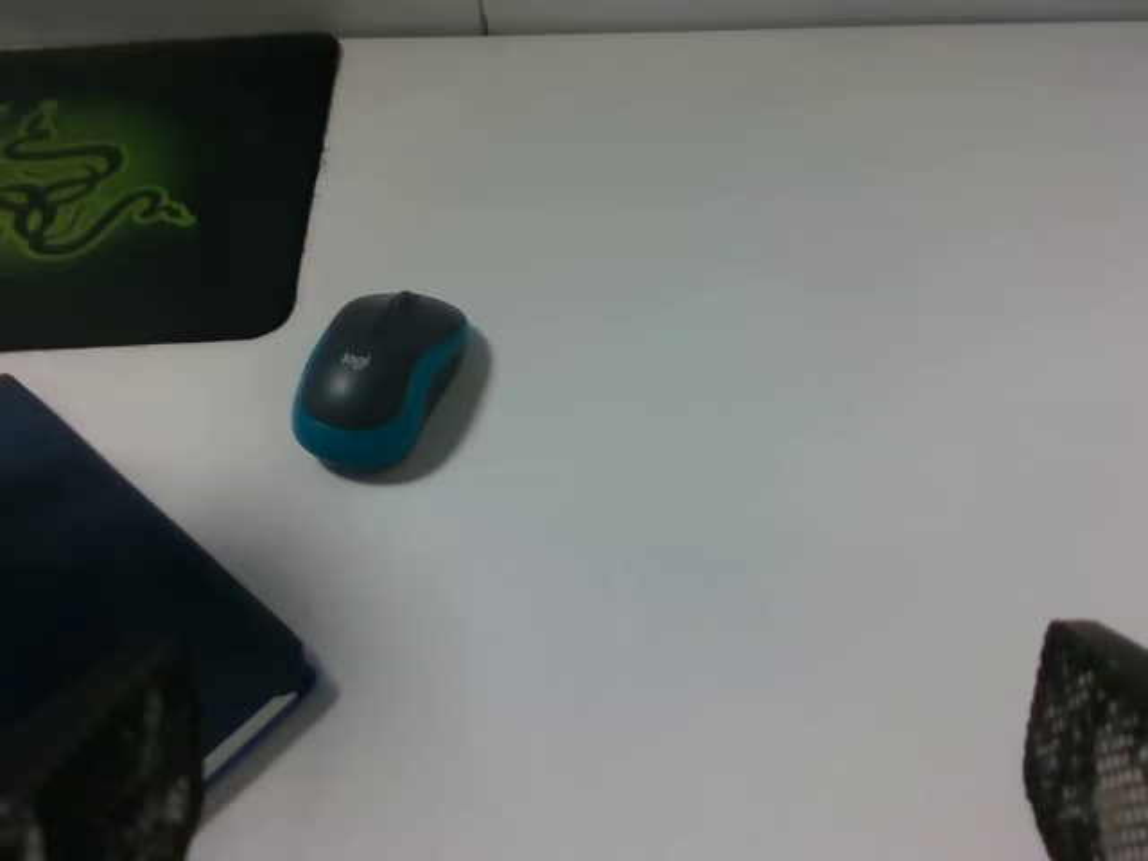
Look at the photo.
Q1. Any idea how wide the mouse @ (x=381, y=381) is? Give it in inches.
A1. About 2 in.

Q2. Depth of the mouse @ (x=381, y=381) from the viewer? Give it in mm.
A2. About 430 mm.

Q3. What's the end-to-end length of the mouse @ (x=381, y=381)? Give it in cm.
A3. It's about 8 cm long.

